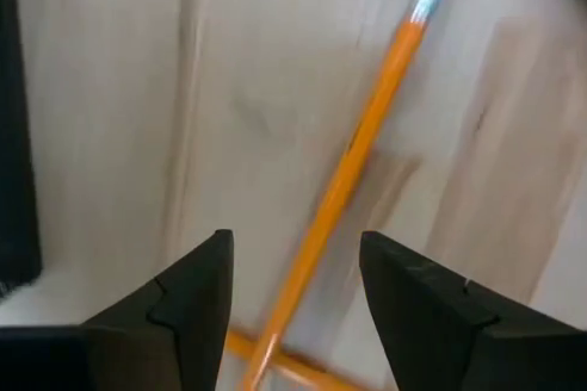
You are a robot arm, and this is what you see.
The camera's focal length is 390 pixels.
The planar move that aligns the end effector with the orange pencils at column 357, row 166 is two centimetres to the right and one centimetre up.
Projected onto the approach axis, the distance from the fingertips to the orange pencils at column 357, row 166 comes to three centimetres.
